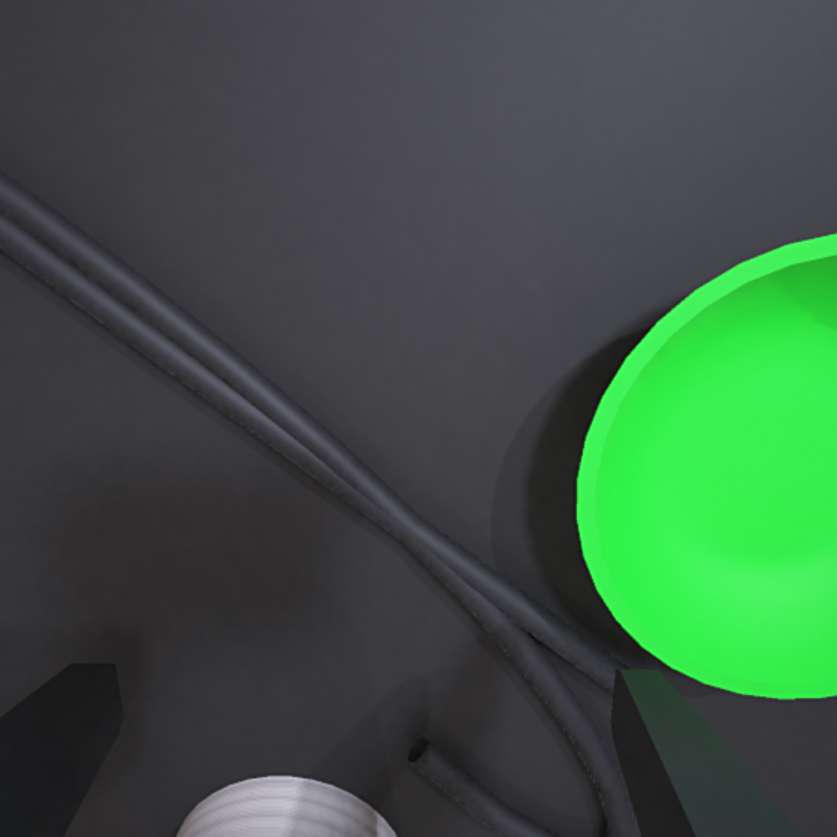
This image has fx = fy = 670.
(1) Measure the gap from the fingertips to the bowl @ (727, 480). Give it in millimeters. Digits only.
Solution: 78
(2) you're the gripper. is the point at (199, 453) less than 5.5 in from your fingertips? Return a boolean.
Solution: True
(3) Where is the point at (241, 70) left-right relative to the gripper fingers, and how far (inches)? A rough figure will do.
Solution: 1 left
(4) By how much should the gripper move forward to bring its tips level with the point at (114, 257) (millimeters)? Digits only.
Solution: 43
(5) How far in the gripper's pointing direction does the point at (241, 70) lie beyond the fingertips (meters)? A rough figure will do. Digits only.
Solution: 0.05
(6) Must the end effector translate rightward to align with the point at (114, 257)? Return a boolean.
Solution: False
